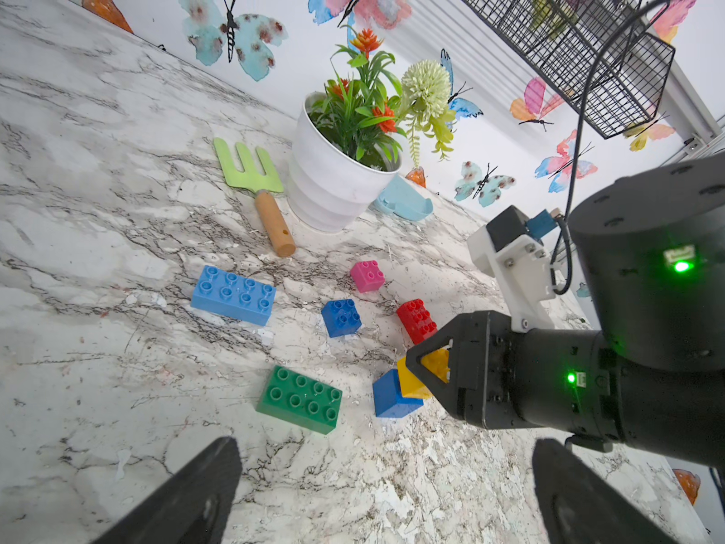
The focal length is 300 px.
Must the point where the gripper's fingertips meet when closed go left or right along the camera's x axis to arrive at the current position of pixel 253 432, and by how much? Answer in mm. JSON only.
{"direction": "left", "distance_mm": 91}

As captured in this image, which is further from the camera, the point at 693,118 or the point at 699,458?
the point at 693,118

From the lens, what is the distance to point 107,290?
0.252 metres

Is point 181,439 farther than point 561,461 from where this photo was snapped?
Yes

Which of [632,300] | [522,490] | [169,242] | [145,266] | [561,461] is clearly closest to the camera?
[561,461]

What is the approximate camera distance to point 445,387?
20.4 centimetres

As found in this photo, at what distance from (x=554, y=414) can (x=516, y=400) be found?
2.2cm

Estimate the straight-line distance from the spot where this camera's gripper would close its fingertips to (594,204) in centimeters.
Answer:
11.8

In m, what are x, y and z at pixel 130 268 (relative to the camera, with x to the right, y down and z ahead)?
(-0.193, -0.003, 0.269)

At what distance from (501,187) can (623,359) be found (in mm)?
672

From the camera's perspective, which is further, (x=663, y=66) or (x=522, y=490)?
(x=663, y=66)

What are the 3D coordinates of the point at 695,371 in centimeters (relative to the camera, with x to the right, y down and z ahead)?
(11.6, 3.2, 9.7)

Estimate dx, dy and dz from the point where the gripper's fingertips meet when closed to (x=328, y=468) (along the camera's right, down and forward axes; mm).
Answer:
(-34, 99, 156)

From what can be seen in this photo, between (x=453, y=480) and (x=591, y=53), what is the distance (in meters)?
0.627

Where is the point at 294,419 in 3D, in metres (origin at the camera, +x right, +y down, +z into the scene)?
(-0.054, 0.112, 0.250)

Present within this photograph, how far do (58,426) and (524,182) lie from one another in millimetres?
825

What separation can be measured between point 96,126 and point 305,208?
22.0 centimetres

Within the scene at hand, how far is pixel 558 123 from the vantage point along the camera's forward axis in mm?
620

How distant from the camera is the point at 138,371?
230mm

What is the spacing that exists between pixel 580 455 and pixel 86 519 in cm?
52.6

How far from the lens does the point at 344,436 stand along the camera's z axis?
0.270 m

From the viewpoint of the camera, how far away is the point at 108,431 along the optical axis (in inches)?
8.03

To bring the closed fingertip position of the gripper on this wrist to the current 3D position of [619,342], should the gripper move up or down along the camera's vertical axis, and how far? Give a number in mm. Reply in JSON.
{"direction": "up", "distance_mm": 26}

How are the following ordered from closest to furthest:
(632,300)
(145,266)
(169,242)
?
(632,300)
(145,266)
(169,242)

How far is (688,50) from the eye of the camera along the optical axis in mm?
536

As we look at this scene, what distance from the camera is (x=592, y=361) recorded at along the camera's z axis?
0.137 meters

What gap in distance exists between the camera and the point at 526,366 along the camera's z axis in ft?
0.544
